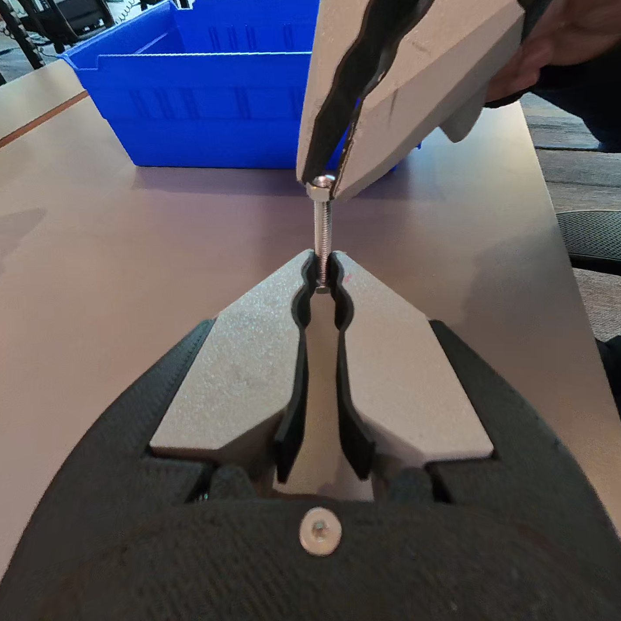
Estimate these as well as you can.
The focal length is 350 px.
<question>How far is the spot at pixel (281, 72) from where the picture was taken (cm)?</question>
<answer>25.7 centimetres.</answer>
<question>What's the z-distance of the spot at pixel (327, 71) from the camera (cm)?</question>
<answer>10.2 centimetres.</answer>
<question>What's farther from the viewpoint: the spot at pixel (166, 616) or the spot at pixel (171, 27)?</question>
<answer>The spot at pixel (171, 27).</answer>
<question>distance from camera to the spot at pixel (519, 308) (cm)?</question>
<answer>21.7 centimetres.</answer>
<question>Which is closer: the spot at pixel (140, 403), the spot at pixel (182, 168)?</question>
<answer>The spot at pixel (140, 403).</answer>
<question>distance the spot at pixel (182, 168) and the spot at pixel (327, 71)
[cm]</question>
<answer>29.4 centimetres.</answer>
